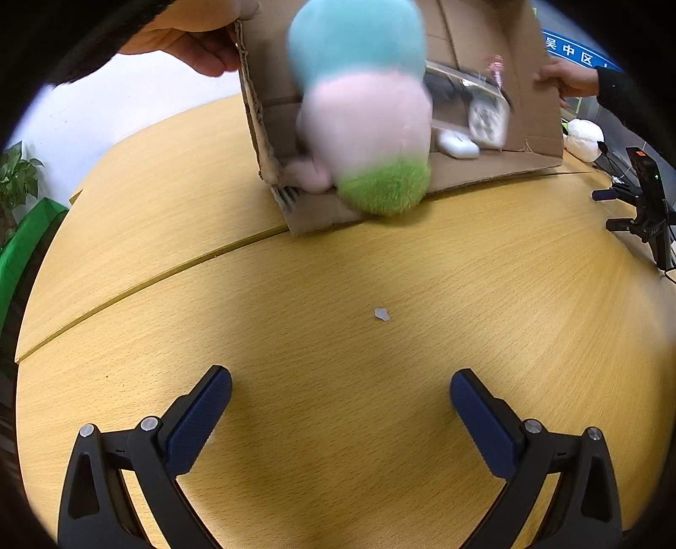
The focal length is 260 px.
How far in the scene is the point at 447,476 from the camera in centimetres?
8.5

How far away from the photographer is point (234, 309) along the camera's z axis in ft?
0.447

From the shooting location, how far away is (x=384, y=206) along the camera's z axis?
6.48 inches

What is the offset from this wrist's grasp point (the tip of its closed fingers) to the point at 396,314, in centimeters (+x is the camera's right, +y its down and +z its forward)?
(3.0, -2.3, 0.4)

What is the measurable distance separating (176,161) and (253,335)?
301 millimetres

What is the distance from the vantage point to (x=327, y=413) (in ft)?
0.344

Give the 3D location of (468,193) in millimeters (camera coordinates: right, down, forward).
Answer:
(122, -93, 210)

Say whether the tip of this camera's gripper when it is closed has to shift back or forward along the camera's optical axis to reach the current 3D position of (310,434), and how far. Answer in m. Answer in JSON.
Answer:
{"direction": "back", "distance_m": 0.031}

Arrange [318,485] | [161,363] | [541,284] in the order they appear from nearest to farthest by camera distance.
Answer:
[318,485]
[161,363]
[541,284]

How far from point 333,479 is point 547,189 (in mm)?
384

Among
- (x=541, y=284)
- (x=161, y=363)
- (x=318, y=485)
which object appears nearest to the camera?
(x=318, y=485)

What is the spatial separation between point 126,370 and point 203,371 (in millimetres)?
57

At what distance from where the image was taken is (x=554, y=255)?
167 millimetres

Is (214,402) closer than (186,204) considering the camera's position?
Yes

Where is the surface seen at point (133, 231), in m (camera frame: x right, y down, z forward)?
(-0.193, -0.057, 0.182)

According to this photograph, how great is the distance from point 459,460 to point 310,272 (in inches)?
5.08

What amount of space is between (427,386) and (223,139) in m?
0.388

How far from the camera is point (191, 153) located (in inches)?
11.02

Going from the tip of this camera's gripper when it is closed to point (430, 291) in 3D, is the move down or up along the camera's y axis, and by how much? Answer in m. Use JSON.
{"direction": "up", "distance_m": 0.035}

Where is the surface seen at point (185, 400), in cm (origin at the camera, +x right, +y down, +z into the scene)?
(-5.7, 4.0, 7.7)

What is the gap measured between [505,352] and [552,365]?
0.124 ft

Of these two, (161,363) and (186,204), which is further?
(186,204)

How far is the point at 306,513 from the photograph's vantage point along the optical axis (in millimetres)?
78

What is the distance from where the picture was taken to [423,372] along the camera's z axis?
11.6 cm

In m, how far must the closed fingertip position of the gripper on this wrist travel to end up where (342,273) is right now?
0.050

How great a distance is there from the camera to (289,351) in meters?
0.122

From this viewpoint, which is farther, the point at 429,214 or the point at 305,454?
the point at 429,214
